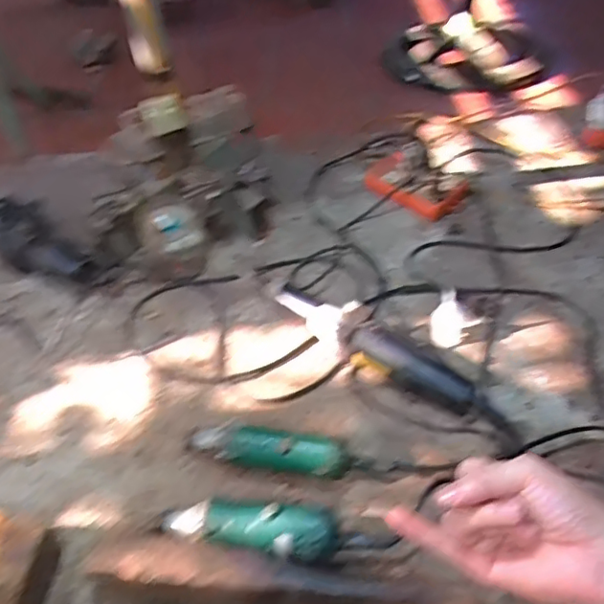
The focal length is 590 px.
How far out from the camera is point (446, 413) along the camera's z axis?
75.8 centimetres

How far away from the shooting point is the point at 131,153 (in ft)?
3.462

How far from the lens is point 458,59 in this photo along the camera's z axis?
1.615 m

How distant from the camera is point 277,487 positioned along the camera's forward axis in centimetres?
72.1

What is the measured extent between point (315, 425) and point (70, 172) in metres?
0.671

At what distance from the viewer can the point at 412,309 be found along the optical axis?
912 millimetres

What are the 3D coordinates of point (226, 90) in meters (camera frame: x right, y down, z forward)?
(-0.136, -0.381, 1.047)

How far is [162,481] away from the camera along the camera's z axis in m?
0.735

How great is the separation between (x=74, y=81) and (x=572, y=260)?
5.173 feet

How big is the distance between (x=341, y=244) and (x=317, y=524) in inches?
18.76

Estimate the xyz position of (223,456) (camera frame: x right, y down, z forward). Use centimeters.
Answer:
(-9.1, 17.9, 70.5)

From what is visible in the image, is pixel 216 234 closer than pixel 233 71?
Yes

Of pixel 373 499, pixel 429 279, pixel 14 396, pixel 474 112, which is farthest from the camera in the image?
pixel 474 112

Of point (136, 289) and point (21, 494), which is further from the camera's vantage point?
point (136, 289)

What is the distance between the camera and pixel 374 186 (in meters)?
1.082

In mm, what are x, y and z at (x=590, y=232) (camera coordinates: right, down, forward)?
(501, -121, 1000)

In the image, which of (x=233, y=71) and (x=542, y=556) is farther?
(x=233, y=71)

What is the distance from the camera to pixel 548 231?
1009 millimetres

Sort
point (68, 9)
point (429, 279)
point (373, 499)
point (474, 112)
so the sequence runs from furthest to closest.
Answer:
point (68, 9) → point (474, 112) → point (429, 279) → point (373, 499)

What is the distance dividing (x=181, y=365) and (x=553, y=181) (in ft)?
2.450

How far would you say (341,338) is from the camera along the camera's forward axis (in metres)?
0.802

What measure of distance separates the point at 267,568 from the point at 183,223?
0.552 m

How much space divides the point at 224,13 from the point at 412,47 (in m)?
0.693
